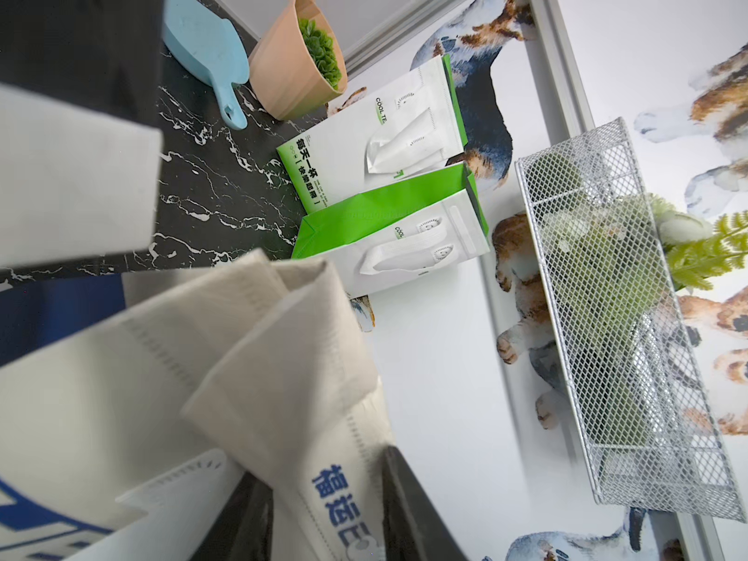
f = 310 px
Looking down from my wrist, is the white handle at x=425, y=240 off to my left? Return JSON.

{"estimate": false}

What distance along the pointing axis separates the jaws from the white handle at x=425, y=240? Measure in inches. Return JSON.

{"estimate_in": 12.3}

